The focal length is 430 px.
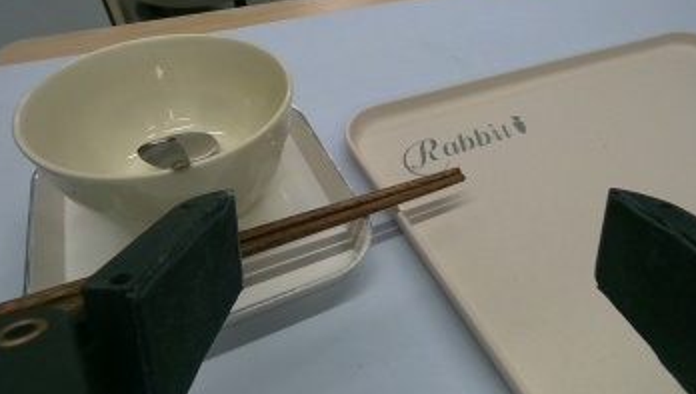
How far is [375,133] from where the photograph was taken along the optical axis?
0.944 feet

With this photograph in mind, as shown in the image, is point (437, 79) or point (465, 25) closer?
point (437, 79)

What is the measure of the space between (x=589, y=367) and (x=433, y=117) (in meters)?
0.183

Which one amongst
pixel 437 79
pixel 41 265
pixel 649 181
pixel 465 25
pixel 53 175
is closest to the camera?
pixel 53 175

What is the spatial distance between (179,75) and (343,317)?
16.5cm

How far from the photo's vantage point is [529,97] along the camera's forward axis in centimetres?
32.1

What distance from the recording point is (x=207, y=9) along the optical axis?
64.40 inches

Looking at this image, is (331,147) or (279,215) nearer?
(279,215)

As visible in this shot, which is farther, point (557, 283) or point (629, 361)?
point (557, 283)

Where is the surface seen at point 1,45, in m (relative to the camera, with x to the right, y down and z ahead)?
(-0.890, -0.392, 1.147)

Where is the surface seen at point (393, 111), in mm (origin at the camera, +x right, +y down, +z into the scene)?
(32, -60, 298)

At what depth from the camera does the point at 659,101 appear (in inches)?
12.66

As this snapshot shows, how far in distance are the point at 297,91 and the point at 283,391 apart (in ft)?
0.717

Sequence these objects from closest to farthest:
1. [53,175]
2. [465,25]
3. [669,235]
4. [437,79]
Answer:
[669,235]
[53,175]
[437,79]
[465,25]

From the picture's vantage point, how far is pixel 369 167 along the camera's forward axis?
9.89 inches

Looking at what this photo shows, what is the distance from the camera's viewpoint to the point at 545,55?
374 millimetres

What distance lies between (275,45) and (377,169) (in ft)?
0.590

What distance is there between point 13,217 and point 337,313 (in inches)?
7.20

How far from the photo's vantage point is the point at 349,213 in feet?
0.694

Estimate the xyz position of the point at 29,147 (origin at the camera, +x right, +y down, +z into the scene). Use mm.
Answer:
(-126, -20, 177)

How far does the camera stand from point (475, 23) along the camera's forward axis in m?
0.416

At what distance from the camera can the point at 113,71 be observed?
0.236 metres
